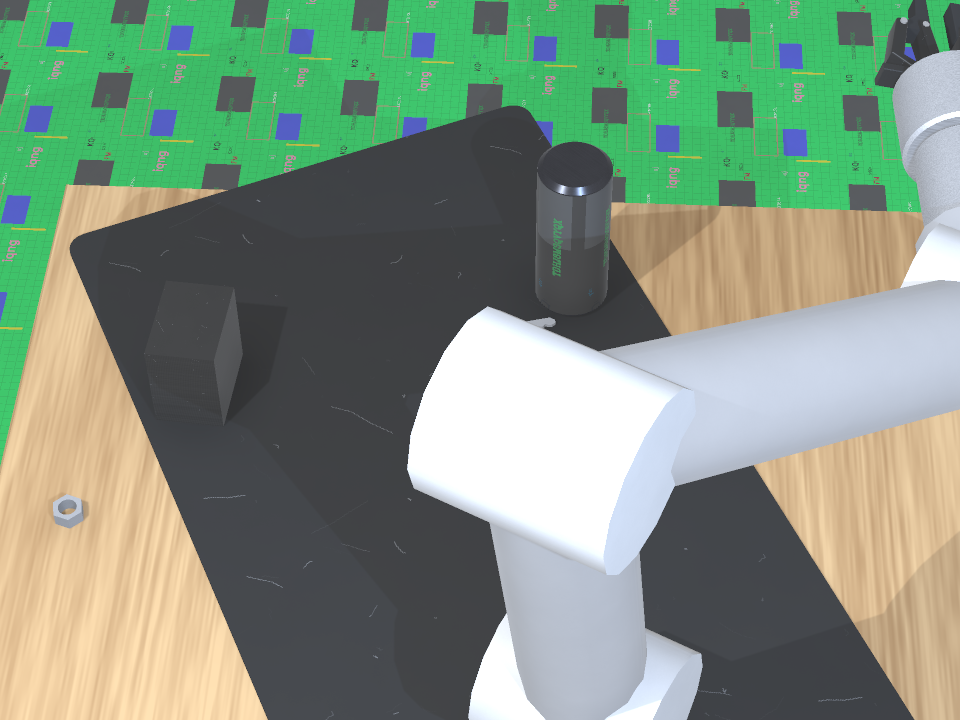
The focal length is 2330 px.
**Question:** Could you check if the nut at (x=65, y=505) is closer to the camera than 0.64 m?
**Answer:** Nope.

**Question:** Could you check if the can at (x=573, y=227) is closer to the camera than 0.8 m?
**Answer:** Nope.

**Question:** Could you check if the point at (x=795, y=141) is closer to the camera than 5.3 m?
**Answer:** Yep.

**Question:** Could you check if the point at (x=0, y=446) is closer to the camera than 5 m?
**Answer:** Yep.

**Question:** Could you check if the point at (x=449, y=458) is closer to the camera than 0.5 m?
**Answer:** Nope.

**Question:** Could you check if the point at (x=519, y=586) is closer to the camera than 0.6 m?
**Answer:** Nope.

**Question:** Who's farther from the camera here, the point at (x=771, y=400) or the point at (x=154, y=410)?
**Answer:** The point at (x=154, y=410).

